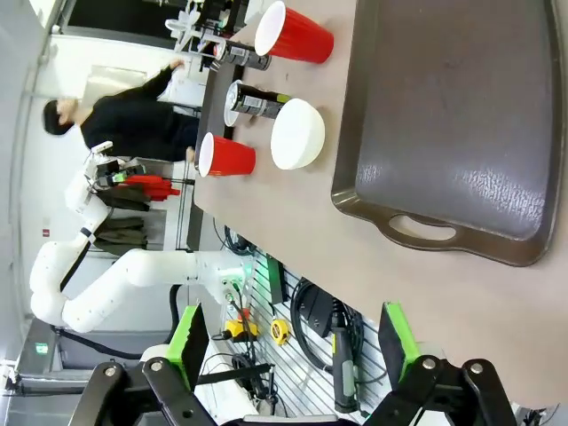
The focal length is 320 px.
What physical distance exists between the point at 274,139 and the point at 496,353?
1.467ft

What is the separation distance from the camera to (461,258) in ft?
0.931

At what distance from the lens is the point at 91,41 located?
3.057m

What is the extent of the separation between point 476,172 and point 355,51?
0.792 feet

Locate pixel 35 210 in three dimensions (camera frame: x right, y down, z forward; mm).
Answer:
(-3113, -111, 3174)

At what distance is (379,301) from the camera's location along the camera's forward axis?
14.82 inches

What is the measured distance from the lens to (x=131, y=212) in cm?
401.4

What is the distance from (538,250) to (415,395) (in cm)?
20.3

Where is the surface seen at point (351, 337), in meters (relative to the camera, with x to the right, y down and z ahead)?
(0.127, 0.227, 0.582)

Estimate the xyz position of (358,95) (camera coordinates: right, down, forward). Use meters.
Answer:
(0.100, -0.168, 0.405)

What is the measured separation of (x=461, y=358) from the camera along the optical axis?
0.269 metres

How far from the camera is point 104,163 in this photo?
94.2 cm

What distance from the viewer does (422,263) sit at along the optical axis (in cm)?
32.6

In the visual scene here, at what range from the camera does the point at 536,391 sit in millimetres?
190

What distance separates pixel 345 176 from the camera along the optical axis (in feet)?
1.383

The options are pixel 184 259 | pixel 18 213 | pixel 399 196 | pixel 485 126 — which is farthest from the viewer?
pixel 18 213

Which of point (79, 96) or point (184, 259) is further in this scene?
point (79, 96)

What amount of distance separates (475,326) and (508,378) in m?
0.065

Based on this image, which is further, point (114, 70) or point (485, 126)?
point (114, 70)

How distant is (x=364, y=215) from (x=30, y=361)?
443.4 cm

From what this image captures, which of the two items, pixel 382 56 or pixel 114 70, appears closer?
pixel 382 56

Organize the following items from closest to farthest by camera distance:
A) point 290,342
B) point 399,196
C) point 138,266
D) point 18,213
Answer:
point 399,196 → point 290,342 → point 138,266 → point 18,213

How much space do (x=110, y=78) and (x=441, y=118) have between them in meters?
4.124
